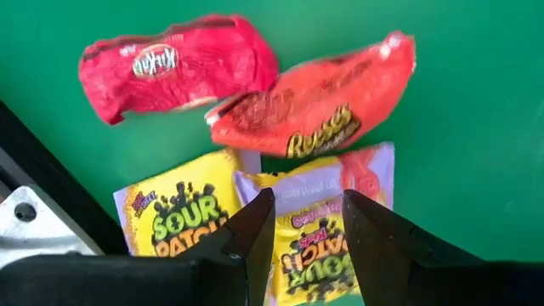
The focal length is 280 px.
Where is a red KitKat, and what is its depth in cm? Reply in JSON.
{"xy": [174, 65], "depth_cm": 10.7}
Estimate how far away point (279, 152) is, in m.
0.113
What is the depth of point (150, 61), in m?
0.106
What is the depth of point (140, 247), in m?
0.134
